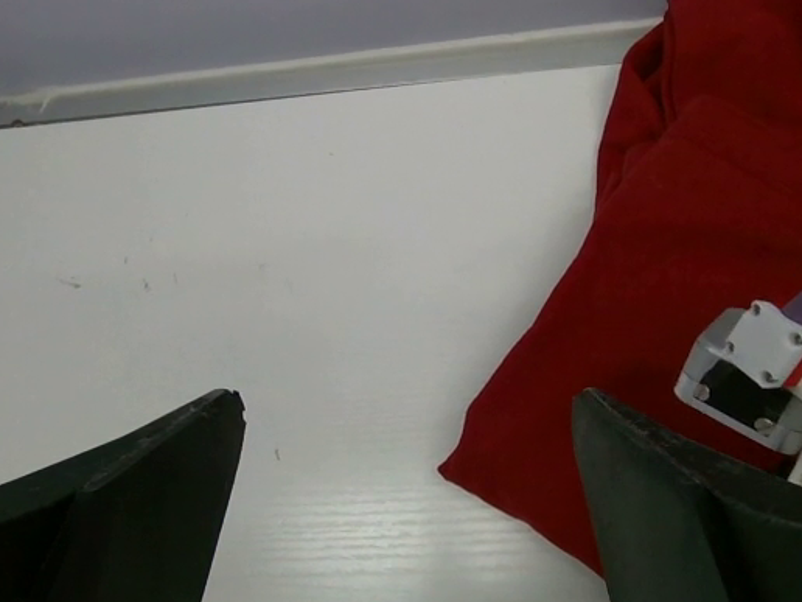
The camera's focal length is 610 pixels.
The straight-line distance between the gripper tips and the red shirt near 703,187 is 222 mm.
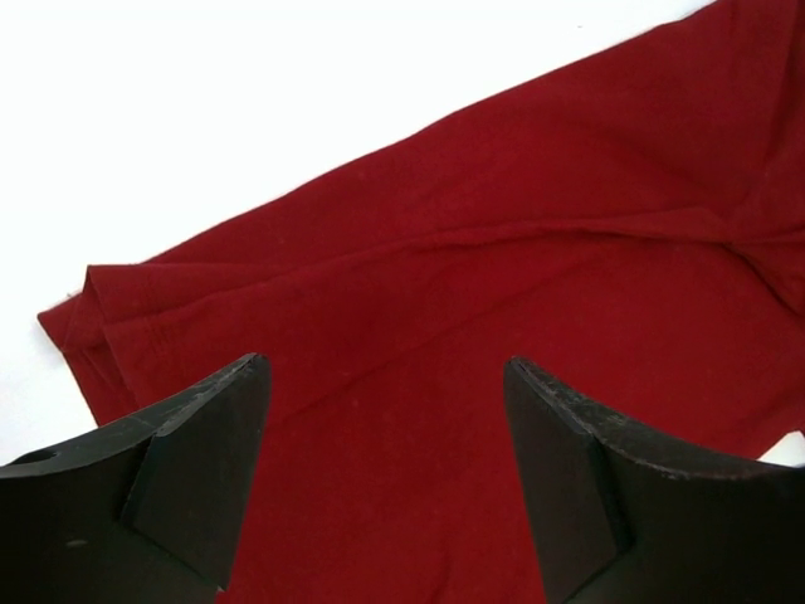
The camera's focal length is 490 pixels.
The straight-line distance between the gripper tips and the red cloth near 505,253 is 183 mm.
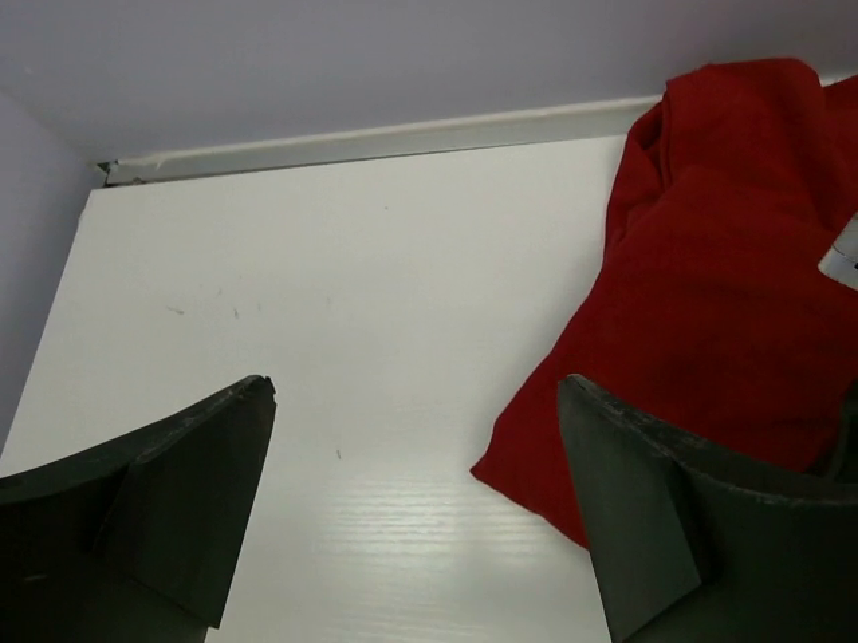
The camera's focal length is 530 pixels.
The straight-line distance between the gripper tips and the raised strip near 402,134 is 356 mm.
